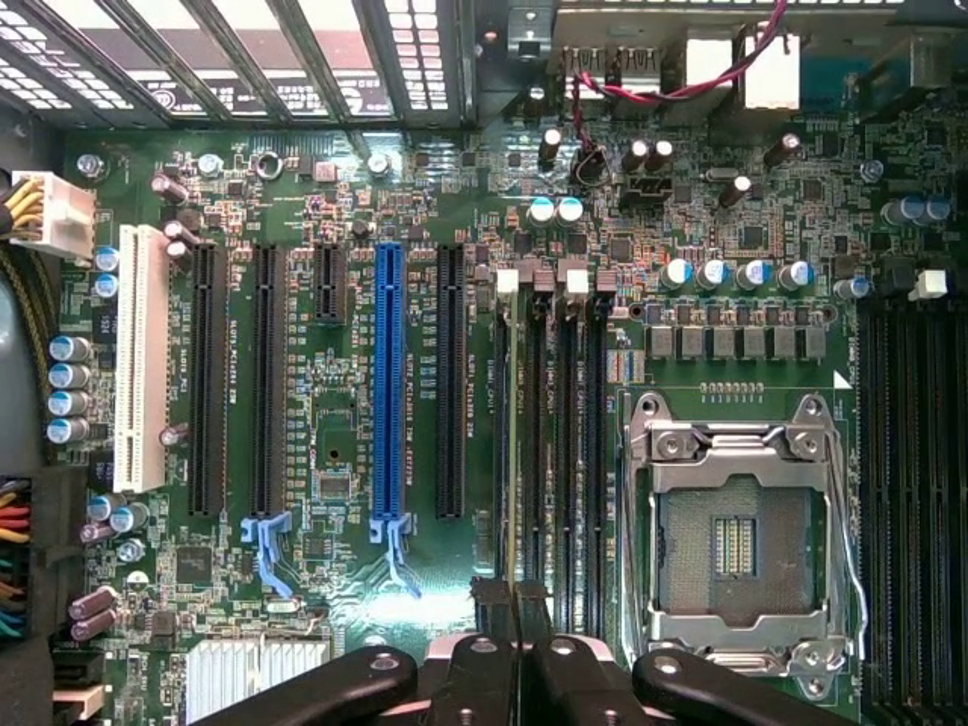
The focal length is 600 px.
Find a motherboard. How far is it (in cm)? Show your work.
Position in the image: (395, 369)
Endpoints: (68, 416), (858, 409)
Size in the image = √((858 − 68)² + (416 − 409)²) = 790 px
Physical size ≈ 26.9 cm
Distance = focal length × physical size / size in the image = 600 × 26.9 / 790 = 20.4 cm
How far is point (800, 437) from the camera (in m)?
0.198
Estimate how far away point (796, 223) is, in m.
0.205
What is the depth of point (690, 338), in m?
0.199
